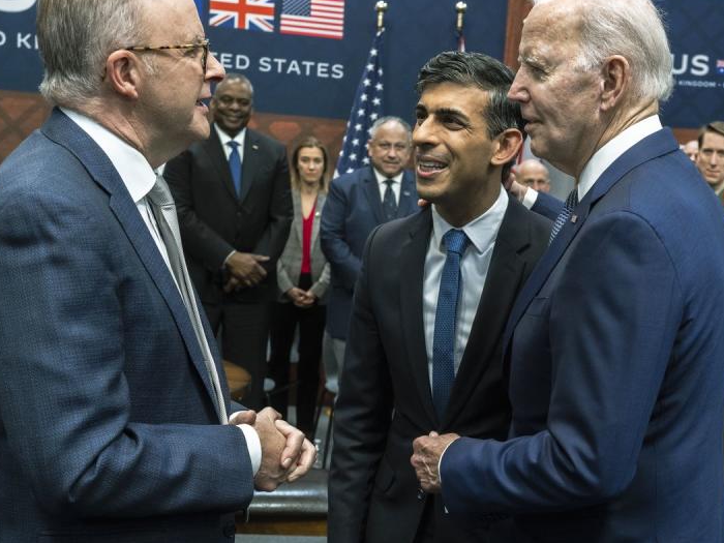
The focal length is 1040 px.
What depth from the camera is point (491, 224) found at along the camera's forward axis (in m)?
2.13

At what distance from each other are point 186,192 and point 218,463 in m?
3.82

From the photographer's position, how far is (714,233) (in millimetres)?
1504

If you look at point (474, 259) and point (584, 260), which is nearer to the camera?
point (584, 260)

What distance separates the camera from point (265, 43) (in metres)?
6.96

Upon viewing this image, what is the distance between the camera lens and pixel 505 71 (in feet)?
6.92

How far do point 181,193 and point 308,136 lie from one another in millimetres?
2089

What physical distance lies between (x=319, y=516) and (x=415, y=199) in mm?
2932

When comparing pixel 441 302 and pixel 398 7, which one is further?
pixel 398 7

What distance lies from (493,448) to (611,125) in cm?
53

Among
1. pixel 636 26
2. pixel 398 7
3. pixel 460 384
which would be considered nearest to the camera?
pixel 636 26

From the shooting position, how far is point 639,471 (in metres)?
1.49

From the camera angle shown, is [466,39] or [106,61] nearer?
[106,61]

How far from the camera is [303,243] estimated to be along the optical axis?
6.22m

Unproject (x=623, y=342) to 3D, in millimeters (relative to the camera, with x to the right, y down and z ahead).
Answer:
(352, 96, 1400)

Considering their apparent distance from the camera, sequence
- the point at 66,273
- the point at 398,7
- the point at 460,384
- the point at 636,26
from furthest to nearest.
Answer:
the point at 398,7 > the point at 460,384 > the point at 636,26 > the point at 66,273

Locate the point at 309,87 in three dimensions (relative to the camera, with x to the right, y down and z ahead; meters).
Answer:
(-0.36, -1.25, 7.05)

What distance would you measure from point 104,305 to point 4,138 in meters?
5.86

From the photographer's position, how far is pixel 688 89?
695cm

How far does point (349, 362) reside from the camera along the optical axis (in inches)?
85.7

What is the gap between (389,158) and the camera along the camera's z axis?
5786mm

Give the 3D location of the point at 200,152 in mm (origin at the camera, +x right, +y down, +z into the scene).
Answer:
(-803, -590, 5127)

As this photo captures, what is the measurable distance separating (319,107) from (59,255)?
5859mm
